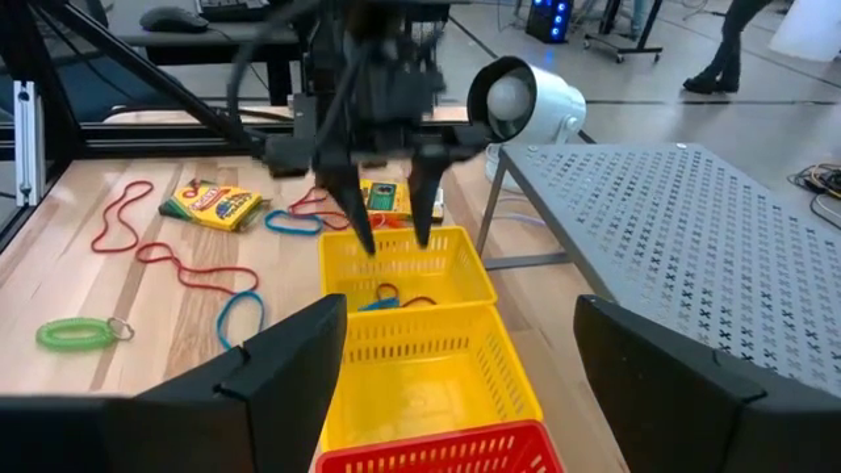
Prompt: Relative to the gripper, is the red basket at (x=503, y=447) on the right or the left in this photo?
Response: right

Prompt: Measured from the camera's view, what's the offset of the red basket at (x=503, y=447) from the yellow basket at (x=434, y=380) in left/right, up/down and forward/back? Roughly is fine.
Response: right 0.05 meters, down 0.02 meters, back 0.08 meters

